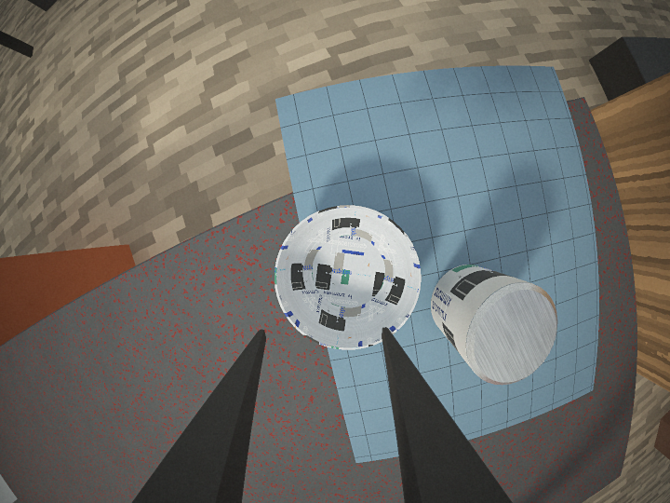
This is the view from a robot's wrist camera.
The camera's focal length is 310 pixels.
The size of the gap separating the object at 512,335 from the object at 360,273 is 2.4 centimetres.
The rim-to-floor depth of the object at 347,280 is 4.5 centimetres.
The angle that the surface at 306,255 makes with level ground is 56 deg.
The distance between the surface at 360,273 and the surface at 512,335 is 14.7 centimetres.
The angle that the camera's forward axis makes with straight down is 6 deg.
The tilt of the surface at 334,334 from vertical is 23 deg.
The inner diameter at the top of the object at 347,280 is 11.2 centimetres.
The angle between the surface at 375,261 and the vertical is 90 deg.
